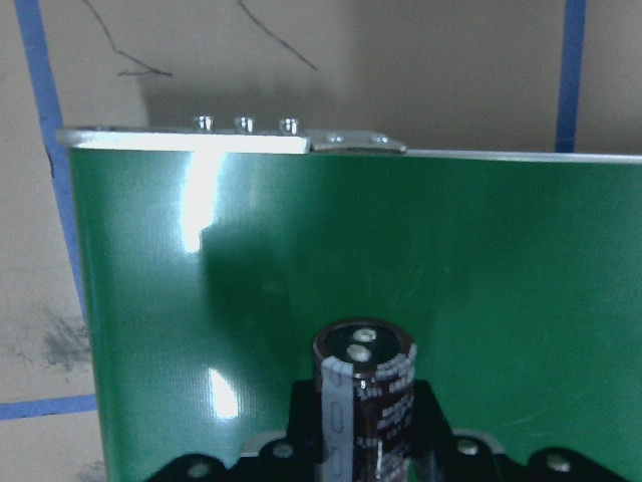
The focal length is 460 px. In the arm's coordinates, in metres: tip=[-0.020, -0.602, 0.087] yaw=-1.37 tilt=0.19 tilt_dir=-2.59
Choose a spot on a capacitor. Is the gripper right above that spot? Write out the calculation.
Capacitor: pixel (364, 355)
Spot straight below the gripper: (359, 409)
Gap right in the picture ≈ -0.001 m
Gap up in the picture ≈ 0.031 m
Picture right, in the arm's axes = (cos(yaw), sin(yaw)) = (cos(-1.37), sin(-1.37)) = (0.199, -0.980)
Picture up, in the arm's axes = (-sin(yaw), cos(yaw)) = (0.980, 0.199)
Move = gap right × picture right + gap up × picture up = -0.001 × (0.199, -0.980) + 0.031 × (0.980, 0.199) = (0.030, 0.007) m
New position = tip + move = (-0.020, -0.602) + (0.030, 0.007) = (0.010, -0.595) m
Distance to move = √(0.030² + 0.007²) = 0.031 m
Lined up (within 0.02 m)? 0.031 ≥ 0.02, so no
